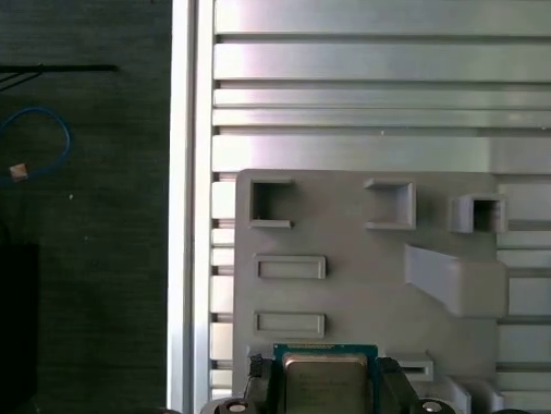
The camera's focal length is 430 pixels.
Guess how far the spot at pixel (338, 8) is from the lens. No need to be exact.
About 37cm
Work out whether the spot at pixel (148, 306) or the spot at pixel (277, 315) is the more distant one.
The spot at pixel (148, 306)
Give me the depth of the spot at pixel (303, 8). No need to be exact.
About 37cm
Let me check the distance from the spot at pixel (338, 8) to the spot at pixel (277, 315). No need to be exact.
About 27cm
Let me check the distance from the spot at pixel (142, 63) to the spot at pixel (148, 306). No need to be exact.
About 70cm
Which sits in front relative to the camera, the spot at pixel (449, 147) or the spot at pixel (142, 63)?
The spot at pixel (449, 147)
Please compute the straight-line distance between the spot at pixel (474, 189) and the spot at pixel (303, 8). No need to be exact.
About 21cm
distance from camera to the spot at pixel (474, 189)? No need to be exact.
About 35cm
